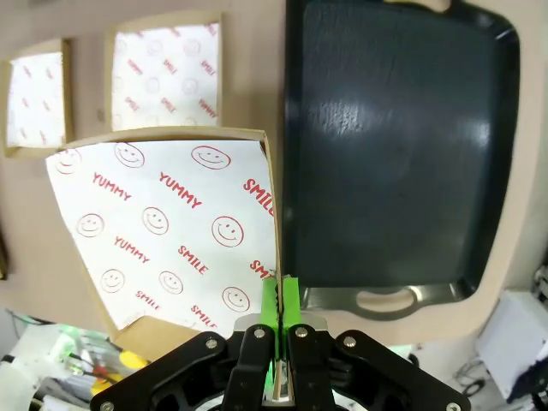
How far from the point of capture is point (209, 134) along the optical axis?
132 mm

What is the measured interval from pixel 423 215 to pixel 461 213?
0.059 m

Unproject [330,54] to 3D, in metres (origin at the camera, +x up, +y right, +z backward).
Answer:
(0.167, 0.059, -0.294)

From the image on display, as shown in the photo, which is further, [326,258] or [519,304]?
[519,304]

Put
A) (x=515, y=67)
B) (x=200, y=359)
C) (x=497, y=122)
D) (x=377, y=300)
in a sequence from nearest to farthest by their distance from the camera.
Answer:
(x=200, y=359) < (x=515, y=67) < (x=497, y=122) < (x=377, y=300)

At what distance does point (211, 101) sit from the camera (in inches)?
12.49

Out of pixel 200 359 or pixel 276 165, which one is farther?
pixel 276 165

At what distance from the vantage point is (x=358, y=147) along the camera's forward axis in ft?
1.083

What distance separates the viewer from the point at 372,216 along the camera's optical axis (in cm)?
36.0

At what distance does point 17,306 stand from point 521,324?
2.141m

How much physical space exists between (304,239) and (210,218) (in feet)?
0.781

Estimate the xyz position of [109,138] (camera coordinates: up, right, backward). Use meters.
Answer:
(0.038, -0.085, -0.140)

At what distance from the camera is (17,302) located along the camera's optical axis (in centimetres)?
45.1

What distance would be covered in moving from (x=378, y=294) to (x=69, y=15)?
0.559 meters

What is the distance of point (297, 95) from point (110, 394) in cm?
30.4

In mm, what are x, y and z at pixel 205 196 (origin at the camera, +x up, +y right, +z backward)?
(8, -32, -143)

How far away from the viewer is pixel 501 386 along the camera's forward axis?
1.277m

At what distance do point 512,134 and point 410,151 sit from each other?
0.471 ft

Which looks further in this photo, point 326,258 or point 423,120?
point 326,258

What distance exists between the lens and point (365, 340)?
0.096 m

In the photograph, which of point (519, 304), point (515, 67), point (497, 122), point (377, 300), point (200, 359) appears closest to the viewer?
point (200, 359)

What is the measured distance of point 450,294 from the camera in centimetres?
39.3

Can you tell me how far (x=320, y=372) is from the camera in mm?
81
